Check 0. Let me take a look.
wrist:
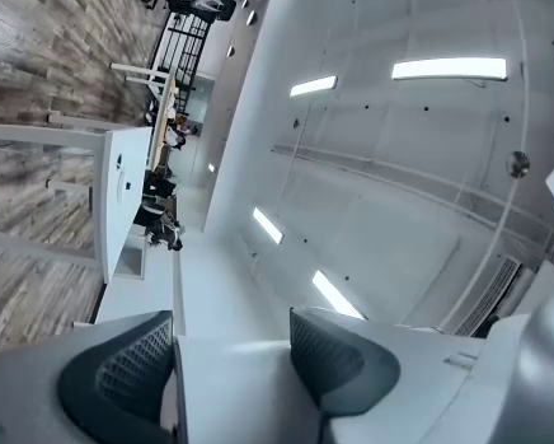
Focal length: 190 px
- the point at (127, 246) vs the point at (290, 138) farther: the point at (290, 138)
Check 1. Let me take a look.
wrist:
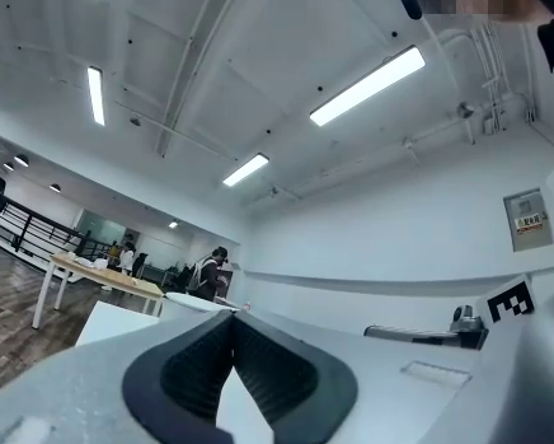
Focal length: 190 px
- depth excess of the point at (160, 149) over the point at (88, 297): 1.43 m
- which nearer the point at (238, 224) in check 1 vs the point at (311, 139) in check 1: the point at (311, 139) in check 1
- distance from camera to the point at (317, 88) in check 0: 2.60 m
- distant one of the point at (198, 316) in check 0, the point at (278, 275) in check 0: the point at (278, 275) in check 0
